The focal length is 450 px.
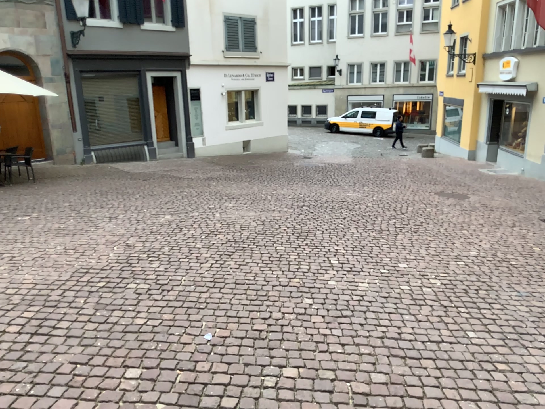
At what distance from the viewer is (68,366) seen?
269 cm

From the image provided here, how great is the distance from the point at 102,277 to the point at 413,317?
278cm

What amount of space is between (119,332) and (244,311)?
0.96 m

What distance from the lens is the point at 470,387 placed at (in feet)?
8.73

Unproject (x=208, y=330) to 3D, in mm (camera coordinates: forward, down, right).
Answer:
(3236, 901, -426)

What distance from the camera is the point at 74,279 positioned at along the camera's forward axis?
412 centimetres

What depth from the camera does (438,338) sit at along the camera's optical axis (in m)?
3.26

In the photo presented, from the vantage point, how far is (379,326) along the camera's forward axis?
3.44 m

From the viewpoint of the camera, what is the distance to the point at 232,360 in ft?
9.34

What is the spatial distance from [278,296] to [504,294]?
2.19m

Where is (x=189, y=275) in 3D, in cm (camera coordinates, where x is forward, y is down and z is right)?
(438, 68, -76)

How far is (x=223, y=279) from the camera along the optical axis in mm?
4289

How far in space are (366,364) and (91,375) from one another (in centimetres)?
167

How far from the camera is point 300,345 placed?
121 inches

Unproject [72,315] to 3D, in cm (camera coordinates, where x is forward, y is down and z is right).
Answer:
(337, 83, -146)

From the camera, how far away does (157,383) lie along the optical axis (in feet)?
8.40
